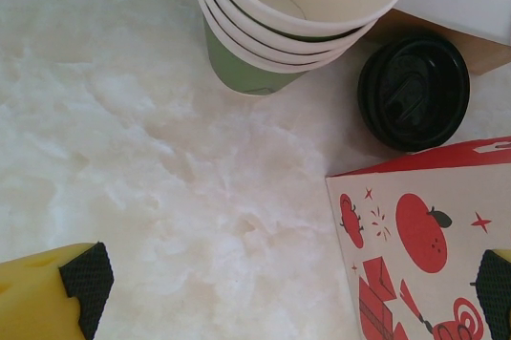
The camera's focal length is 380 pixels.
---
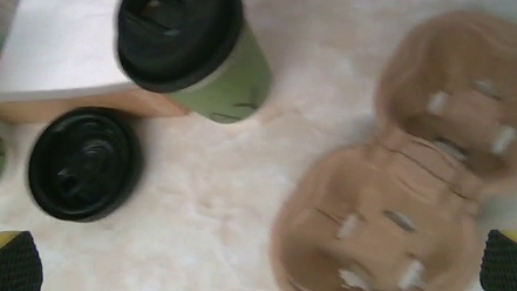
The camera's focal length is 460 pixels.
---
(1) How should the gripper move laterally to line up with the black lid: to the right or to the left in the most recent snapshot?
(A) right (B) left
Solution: B
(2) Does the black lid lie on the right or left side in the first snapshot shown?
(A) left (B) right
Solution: B
